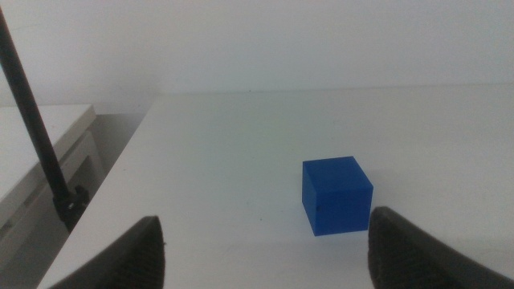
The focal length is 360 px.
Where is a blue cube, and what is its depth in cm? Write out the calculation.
Position in the image: (337, 195)
Edges: (333, 158), (341, 233)
Size in the image = √((341 - 333)² + (233 - 158)²) = 75 px
Real size ≈ 6.9 cm
Depth = focal length · real size / size in the image = 360 · 6.9 / 75 = 33.1 cm
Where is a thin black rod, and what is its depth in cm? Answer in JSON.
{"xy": [36, 137], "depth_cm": 43.9}
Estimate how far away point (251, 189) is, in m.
0.402
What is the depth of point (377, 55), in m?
0.607
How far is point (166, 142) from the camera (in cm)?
50.5
